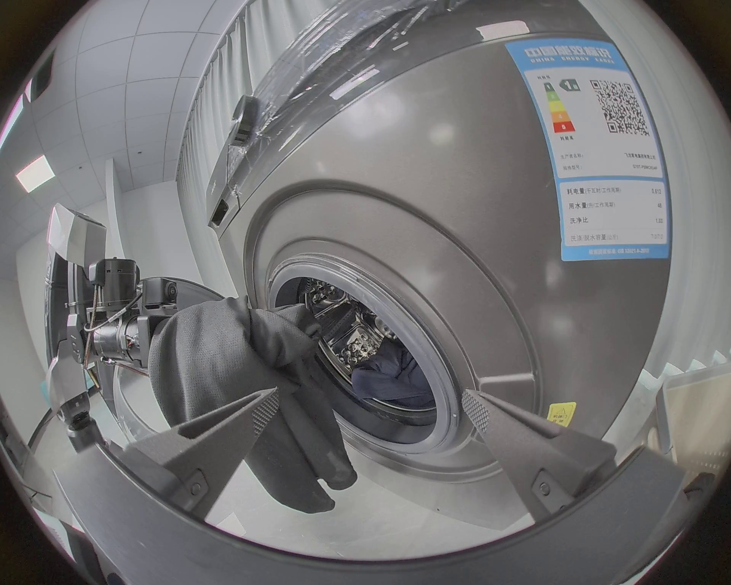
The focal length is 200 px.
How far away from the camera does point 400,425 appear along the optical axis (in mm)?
296

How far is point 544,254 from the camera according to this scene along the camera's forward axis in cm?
7.5

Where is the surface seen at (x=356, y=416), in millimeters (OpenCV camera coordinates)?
(-18, 238, 338)

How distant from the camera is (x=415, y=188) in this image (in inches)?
4.01

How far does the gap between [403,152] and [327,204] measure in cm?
7.5

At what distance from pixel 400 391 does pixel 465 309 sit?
319mm

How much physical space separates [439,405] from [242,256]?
1.158 feet

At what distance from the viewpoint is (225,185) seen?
0.222 m

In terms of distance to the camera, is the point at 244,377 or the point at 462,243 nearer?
the point at 462,243

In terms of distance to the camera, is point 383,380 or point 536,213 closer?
point 536,213

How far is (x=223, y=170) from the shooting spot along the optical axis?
22.8 centimetres

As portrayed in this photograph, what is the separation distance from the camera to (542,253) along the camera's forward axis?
7.5cm

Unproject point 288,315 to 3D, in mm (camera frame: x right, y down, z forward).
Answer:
(-74, 23, 180)

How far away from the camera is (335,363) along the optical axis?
0.420 meters

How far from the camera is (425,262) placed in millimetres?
123

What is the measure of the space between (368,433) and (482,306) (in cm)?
31.2

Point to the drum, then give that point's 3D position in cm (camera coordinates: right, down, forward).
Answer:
(388,377), at (4.8, 18.2, 40.0)

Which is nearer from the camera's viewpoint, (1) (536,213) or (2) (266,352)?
(1) (536,213)
